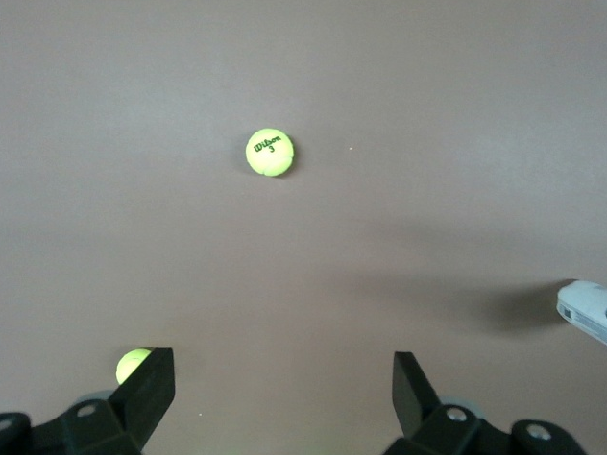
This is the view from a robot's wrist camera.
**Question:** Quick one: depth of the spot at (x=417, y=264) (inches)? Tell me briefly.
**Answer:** Estimated at 23.6 in.

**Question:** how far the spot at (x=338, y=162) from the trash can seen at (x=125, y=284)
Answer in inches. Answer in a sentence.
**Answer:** I don't see the trash can anywhere in the frame.

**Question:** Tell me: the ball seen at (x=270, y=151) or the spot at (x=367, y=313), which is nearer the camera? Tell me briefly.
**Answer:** Closer: the ball seen at (x=270, y=151)

